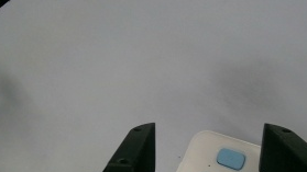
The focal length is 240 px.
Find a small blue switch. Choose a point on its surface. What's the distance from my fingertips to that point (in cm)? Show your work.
Where the fingertips would meet: pixel (203, 136), depth ≈ 11.2 cm
Small blue switch: pixel (232, 158), depth ≈ 16.1 cm
Forward = object depth − fingertip depth = 16.1 − 11.2 = 4.9 cm
Right of the fingertips ≈ 2.4 cm
Down from the fingertips ≈ 1.8 cm
Distance = √(forward² + right² + down²) = √(4.9² + 2.4² + 1.8²) = 5.7 cm
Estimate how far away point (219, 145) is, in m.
0.168
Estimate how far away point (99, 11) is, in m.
0.315
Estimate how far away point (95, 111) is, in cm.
24.9
